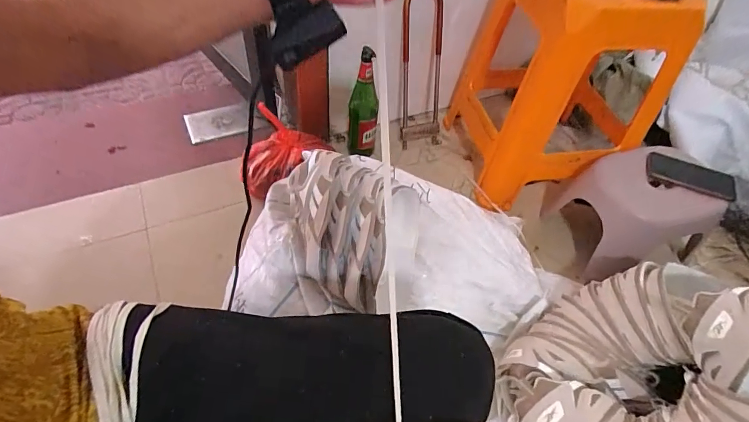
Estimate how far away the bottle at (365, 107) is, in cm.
96.8
